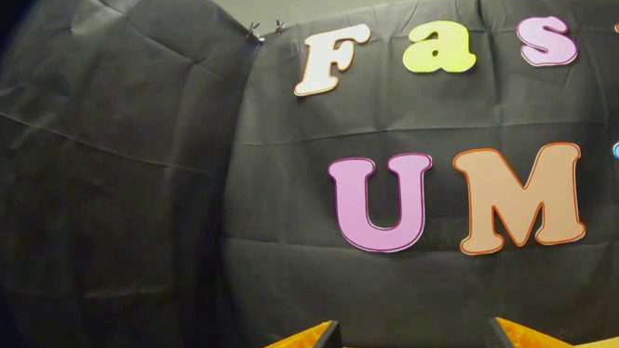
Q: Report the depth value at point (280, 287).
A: 0.844m
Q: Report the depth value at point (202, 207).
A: 0.952m
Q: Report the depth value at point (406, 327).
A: 0.641m
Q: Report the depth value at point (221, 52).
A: 1.051m
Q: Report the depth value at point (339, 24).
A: 1.068m
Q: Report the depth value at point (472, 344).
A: 0.543m
